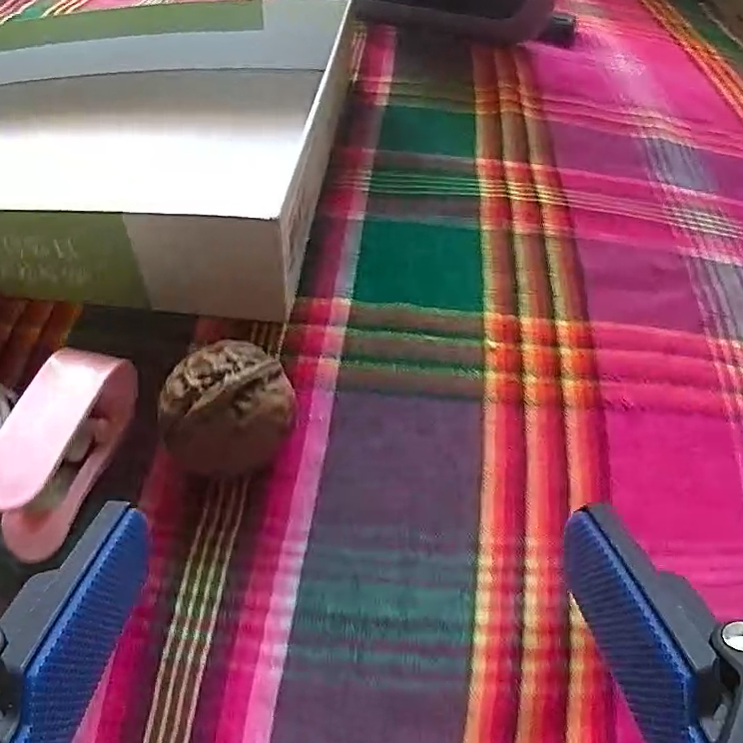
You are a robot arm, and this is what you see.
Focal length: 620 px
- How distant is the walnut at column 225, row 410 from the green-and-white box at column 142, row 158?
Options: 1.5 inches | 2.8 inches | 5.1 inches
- 5.1 inches
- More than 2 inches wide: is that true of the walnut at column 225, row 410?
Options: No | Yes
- No
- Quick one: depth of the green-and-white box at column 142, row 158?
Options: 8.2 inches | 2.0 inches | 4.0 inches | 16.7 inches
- 8.2 inches
